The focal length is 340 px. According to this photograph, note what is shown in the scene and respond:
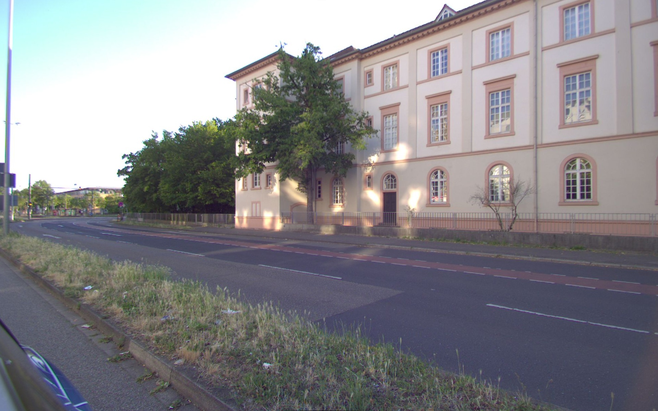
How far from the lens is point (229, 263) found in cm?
1004

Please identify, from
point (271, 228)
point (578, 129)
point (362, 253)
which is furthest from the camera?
point (271, 228)

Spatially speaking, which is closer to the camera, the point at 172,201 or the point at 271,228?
the point at 271,228

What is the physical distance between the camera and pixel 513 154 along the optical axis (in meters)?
18.5

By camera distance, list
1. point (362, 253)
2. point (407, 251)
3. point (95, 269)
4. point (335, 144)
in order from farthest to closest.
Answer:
point (335, 144) → point (407, 251) → point (362, 253) → point (95, 269)

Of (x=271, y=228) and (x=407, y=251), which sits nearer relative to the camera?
(x=407, y=251)

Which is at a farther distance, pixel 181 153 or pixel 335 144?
pixel 181 153

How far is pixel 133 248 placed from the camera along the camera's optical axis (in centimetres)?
1414

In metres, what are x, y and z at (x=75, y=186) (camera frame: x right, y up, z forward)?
(-52.23, 3.75, 71.79)

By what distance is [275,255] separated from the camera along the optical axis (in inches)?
472

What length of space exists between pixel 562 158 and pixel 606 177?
6.41 ft

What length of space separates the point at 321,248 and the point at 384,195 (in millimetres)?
10213

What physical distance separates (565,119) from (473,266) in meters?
12.3

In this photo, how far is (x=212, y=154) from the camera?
3808 cm

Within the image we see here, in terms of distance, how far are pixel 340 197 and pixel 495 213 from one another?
11.2m

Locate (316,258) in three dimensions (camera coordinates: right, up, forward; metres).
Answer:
(-0.24, -1.73, 11.17)

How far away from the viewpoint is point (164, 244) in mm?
16341

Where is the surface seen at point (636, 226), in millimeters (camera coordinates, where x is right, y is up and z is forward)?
(13805, -975, 15095)

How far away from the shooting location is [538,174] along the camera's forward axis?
58.0 ft

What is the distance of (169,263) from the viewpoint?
990 cm

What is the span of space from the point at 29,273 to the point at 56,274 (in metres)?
1.29

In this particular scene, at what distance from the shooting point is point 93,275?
648 cm

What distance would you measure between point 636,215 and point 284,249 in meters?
15.6
